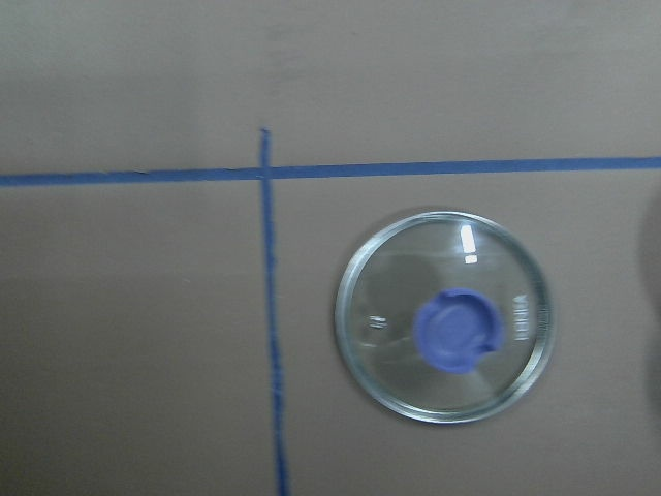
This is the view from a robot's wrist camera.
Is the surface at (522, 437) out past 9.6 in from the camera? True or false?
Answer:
True
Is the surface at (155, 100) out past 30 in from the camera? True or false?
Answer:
False
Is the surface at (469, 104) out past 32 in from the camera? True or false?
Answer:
False
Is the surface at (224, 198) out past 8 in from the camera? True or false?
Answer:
True
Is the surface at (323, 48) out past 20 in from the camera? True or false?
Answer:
False
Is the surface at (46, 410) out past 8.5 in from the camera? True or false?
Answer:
True
